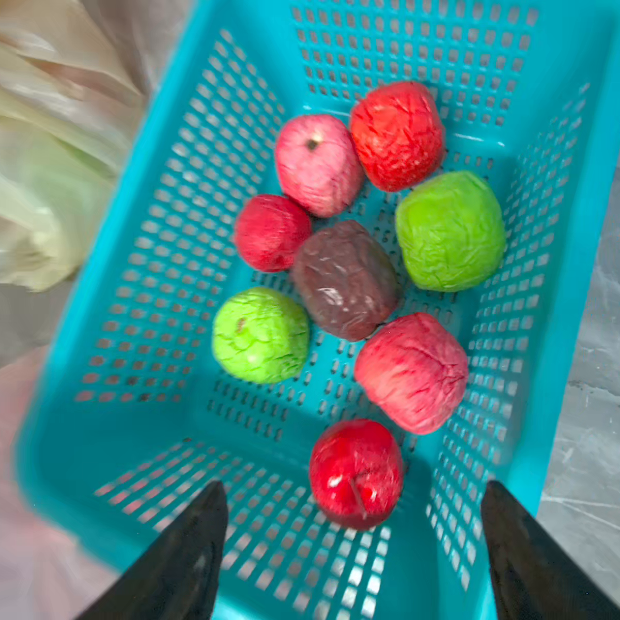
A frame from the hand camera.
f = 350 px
Lining my fingers up with the teal basket located at (x=141, y=424) takes a sideways move of 154 millimeters to the left.
Moving straight along its axis, the tool tip reaches the level of the teal basket located at (x=141, y=424) after 124 millimeters.
Projected onto the approach axis, the distance from the fingertips to the wrinkled red apple located at (x=355, y=463) comes to 82 millimeters.
